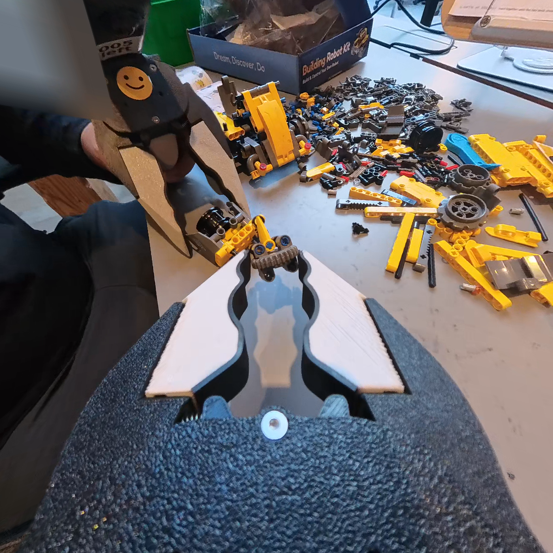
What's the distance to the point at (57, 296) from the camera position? 11.2 inches
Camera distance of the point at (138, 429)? 2.1 inches
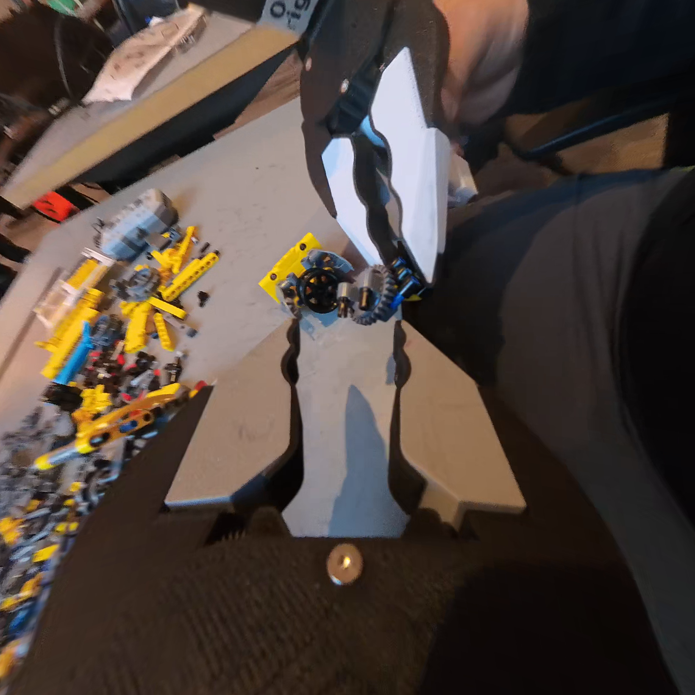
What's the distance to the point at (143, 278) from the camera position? 13.4 inches
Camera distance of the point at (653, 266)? 8.1 inches
